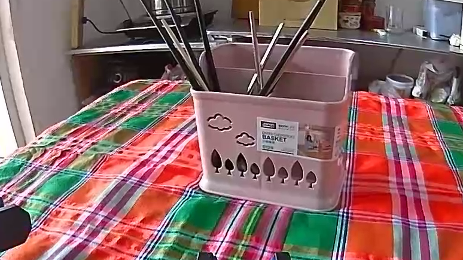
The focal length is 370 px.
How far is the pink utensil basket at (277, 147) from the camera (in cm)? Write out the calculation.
Physical size ≈ 14.5 cm
Opposite edges: (196, 118), (346, 131)
Size in pixels = √((346 - 196)² + (131 - 118)²) = 151 px
Depth = focal length · physical size / size in pixels = 370 · 14.5 / 151 = 35.5 cm
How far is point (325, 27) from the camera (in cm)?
134.3
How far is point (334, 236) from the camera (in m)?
0.318
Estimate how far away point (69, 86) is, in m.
1.514
